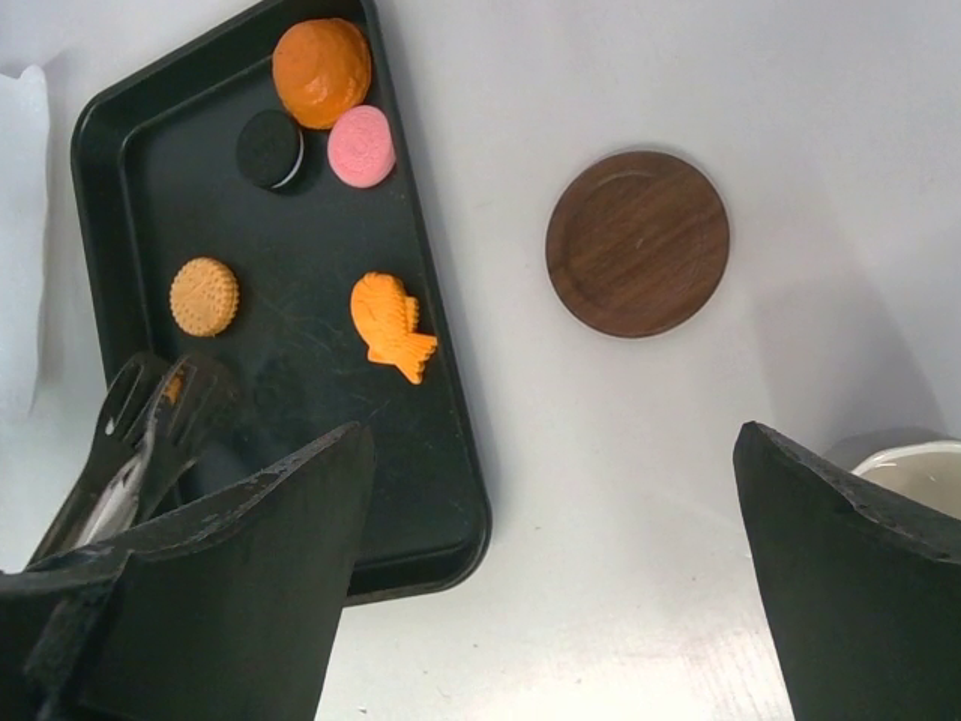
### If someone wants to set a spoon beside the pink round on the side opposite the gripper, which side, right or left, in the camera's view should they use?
left

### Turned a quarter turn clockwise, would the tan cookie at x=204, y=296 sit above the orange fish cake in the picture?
yes

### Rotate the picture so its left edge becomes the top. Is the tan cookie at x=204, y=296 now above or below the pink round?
above

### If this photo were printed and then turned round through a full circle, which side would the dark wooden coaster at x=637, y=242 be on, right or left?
right

